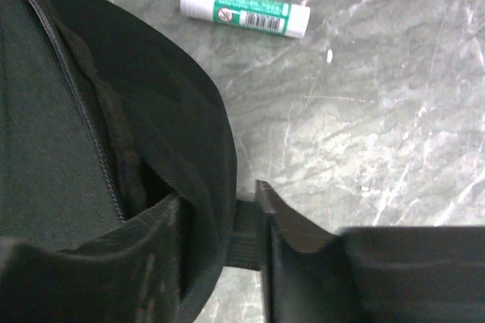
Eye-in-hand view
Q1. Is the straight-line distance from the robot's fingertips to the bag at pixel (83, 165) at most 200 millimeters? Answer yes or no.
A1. yes

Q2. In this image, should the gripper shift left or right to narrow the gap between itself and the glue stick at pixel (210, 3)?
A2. left

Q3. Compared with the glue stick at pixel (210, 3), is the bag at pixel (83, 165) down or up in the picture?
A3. down

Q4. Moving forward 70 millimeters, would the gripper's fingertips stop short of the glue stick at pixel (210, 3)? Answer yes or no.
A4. yes

